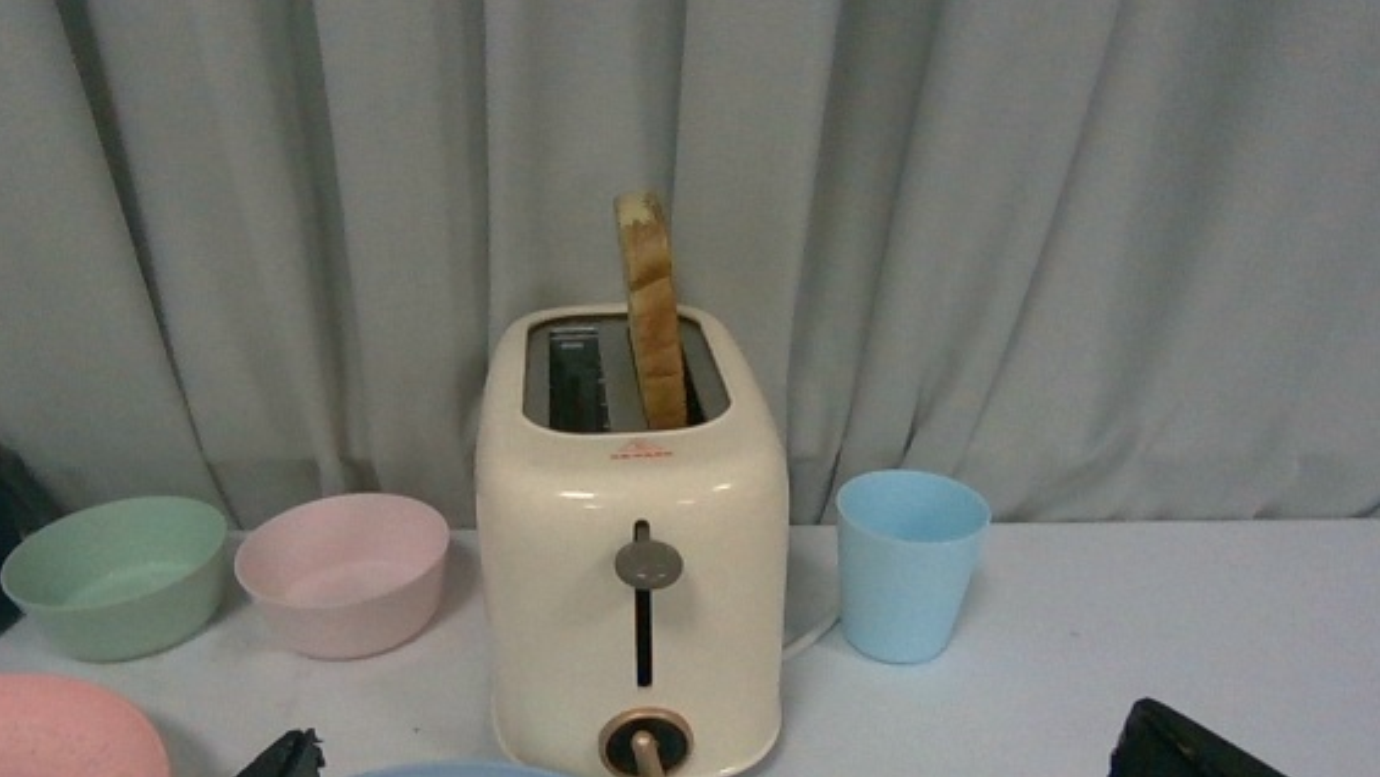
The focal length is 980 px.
### Next: overall length of the blue cup. Use a full sentence.
The estimate for the length of the blue cup is 10.1 centimeters.

### Could you tell me the width of the blue cup? Use a full sentence.
The real-world width of the blue cup is close to 6.4 centimeters.

### From this vantage point, how far off is the blue cup? Use a full sentence.
The photo places the blue cup at a depth of 49.3 centimeters.

